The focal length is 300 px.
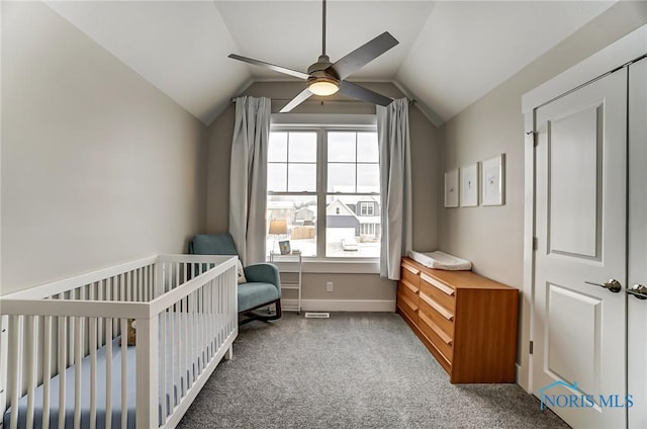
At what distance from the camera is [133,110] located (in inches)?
88.4

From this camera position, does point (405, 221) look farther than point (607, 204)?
Yes

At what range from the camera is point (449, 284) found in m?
2.26

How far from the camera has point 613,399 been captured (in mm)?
1473

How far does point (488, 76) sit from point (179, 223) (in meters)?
3.09

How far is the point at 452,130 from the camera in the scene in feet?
10.6

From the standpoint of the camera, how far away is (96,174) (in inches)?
74.1

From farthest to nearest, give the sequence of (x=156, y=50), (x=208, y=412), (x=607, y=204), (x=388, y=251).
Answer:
(x=388, y=251)
(x=156, y=50)
(x=208, y=412)
(x=607, y=204)

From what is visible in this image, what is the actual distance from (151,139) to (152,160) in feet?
0.58

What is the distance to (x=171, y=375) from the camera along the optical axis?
4.67ft

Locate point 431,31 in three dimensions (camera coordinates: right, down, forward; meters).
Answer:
(0.92, -1.57, 2.54)

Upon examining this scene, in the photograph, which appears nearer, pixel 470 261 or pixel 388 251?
pixel 470 261

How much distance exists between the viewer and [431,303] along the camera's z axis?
8.49 ft

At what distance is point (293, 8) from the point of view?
2346mm

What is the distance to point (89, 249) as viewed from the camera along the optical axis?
1.84 m

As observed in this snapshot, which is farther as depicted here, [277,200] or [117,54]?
[277,200]

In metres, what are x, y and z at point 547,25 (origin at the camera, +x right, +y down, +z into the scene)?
(1.34, -1.12, 1.76)

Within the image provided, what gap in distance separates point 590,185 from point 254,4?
101 inches

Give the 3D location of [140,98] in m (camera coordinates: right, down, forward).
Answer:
(-1.44, -0.91, 2.32)

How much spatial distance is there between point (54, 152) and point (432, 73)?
3044 mm

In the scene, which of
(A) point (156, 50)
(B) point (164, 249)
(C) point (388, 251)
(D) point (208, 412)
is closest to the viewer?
(D) point (208, 412)

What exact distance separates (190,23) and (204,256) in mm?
1869

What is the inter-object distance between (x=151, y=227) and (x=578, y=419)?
10.4 feet
